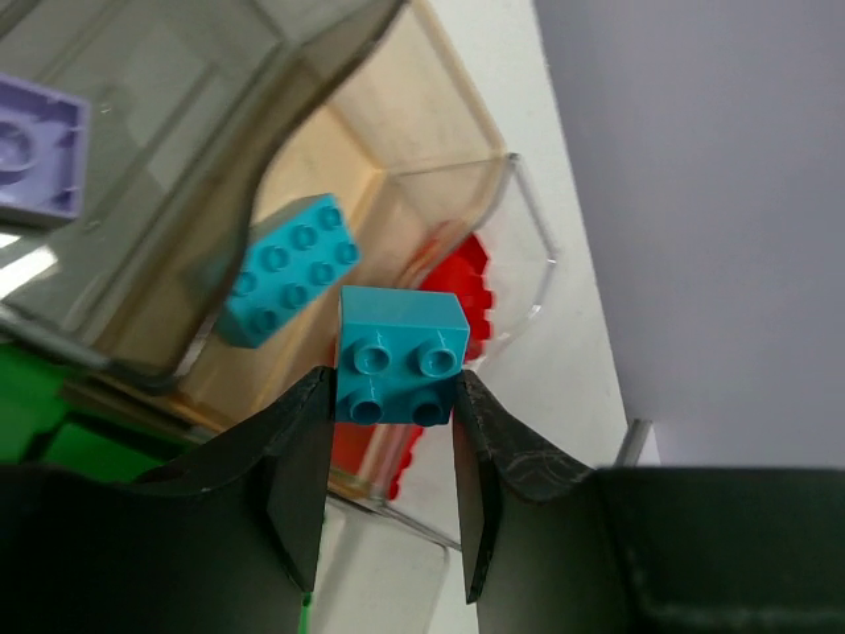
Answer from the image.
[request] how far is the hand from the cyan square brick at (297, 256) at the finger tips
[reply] 7.3 centimetres.
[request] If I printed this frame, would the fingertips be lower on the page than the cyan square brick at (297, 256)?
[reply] Yes.
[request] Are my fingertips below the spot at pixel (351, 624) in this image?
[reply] No.
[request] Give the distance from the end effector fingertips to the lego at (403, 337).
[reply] 2.6 centimetres, roughly.
